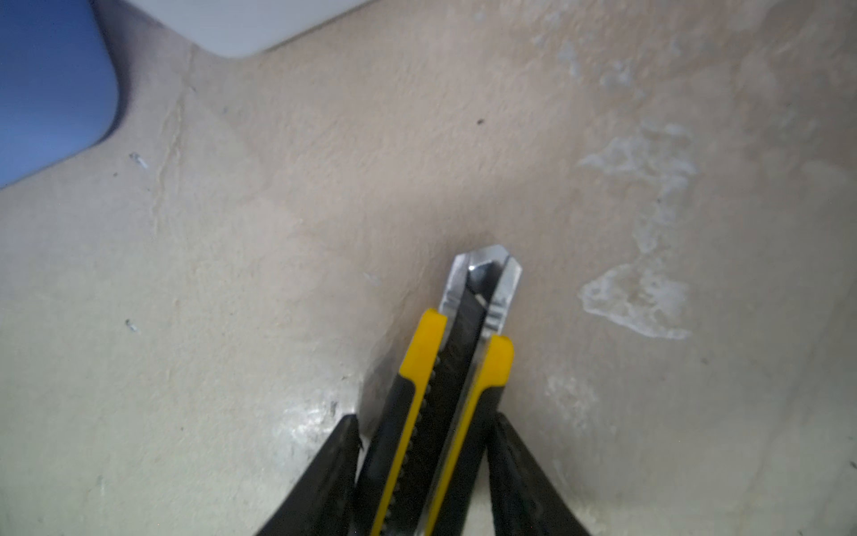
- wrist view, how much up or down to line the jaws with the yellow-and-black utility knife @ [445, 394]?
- Offset is 1.5 cm up.
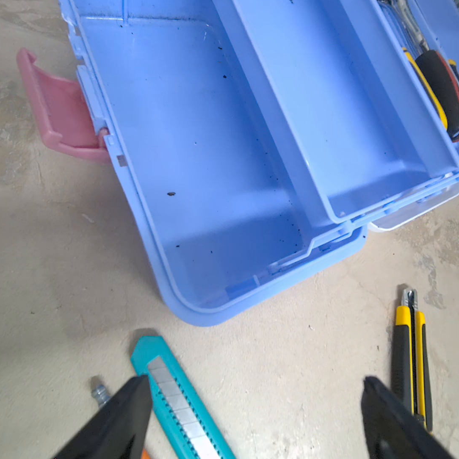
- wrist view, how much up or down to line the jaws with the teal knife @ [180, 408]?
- Offset is 9.7 cm down.
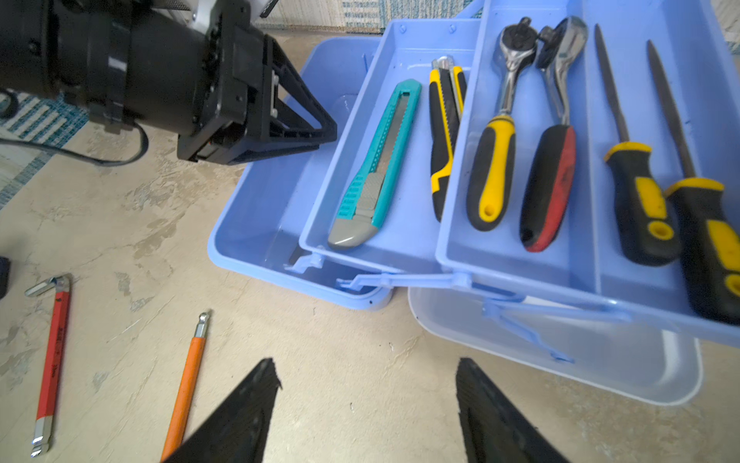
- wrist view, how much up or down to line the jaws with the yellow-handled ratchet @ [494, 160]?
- Offset is 5.6 cm up.
